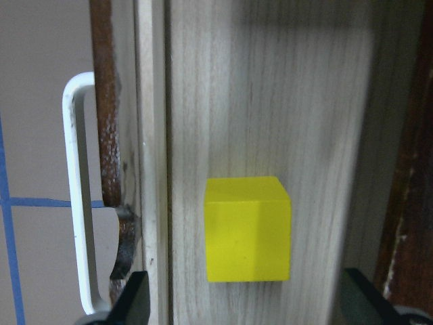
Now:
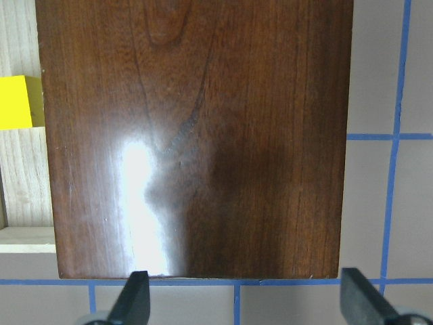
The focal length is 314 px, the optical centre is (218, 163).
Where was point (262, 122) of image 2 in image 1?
out of view
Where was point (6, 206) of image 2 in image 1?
out of view
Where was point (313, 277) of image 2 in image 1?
out of view
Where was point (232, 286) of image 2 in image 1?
out of view
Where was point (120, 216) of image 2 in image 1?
out of view
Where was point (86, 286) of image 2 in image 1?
out of view
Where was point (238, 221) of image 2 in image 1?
out of view
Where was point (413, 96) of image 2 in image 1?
out of view
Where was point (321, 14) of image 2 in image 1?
out of view
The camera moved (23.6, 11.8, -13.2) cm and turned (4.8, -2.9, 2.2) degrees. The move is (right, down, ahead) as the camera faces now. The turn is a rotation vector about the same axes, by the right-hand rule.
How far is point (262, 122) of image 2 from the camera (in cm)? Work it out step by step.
Same point in image 1: out of view, so can't triangulate
Estimated depth ≈ 26.9 cm
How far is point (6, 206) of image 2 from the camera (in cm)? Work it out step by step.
Same point in image 1: out of view, so can't triangulate
Estimated depth ≈ 37.3 cm
